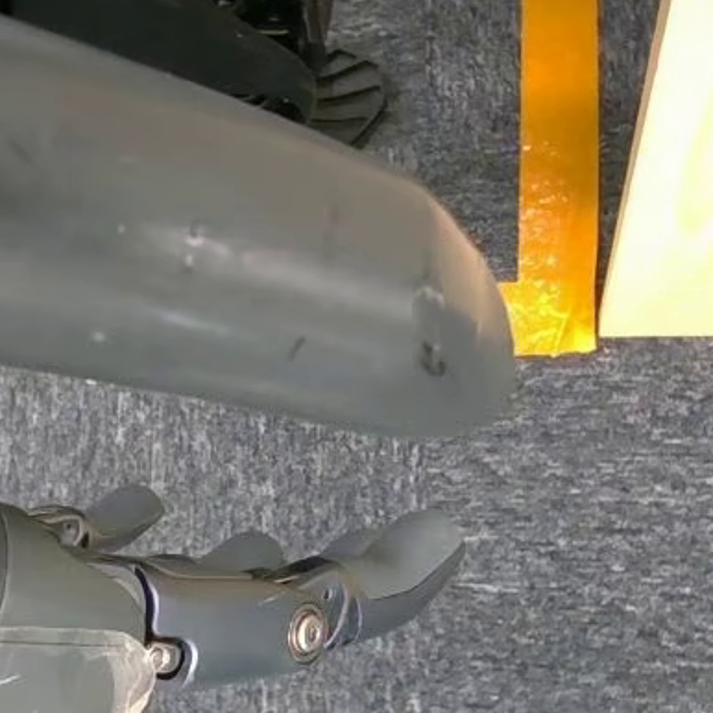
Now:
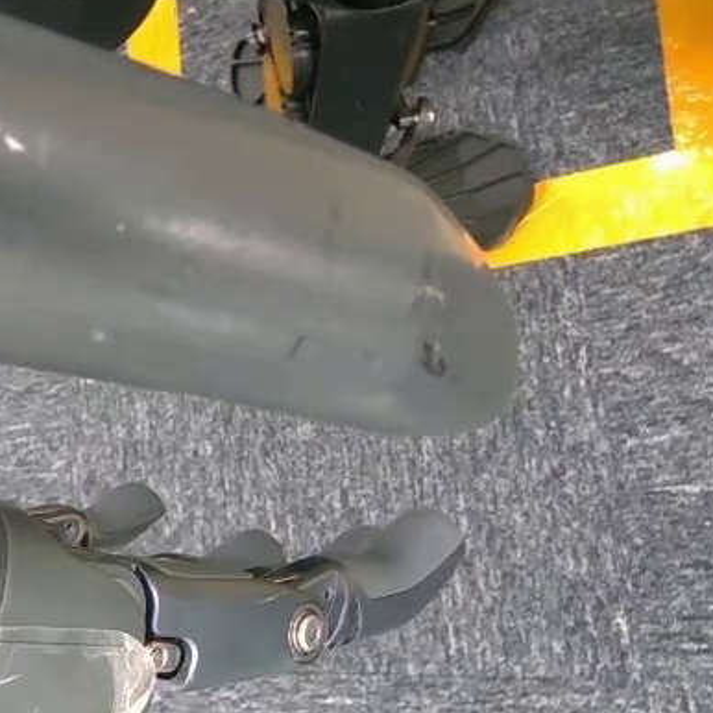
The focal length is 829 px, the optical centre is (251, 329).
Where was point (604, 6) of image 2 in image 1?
[477, 141]
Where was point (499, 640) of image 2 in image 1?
[306, 708]
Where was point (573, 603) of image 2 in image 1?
[376, 681]
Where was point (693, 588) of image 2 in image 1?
[480, 678]
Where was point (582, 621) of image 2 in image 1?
[382, 699]
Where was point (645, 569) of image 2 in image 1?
[442, 657]
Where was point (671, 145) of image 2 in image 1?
[515, 276]
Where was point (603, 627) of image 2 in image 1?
[398, 706]
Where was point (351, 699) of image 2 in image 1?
out of view
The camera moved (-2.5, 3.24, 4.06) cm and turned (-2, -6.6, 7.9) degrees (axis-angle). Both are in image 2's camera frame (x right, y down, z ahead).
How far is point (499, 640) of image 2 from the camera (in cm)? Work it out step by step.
In image 1: (306, 708)
Lens distortion: small
With the camera's turn undone = (306, 708) rotated by (2, 6.6, -7.9) degrees = (451, 662)
Shift in x = 451 − 499 = -48 px
Pixels from centre = 451 − 251 = 200 px
Depth = (focal length × move right − pixels from centre × move ahead) ÷ shift = (829 × (-2.5) − 200 × 4.06) ÷ (-48) = (-2072.5 − 812) ÷ (-48) = -2884.5 ÷ (-48) = 60.1 cm
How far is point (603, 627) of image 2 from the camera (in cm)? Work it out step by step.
In image 1: (398, 706)
Lens distortion: small
With the camera's turn undone = (398, 706) rotated by (2, 6.6, -7.9) degrees = (546, 652)
Shift in x = 546 − 603 = -57 px
Pixels from centre = 546 − 251 = 295 px
Depth = (focal length × move right − pixels from centre × move ahead) ÷ shift = (829 × (-2.5) − 295 × 4.06) ÷ (-57) = (-2072.5 − 1197.7) ÷ (-57) = -3270.2 ÷ (-57) = 57.4 cm
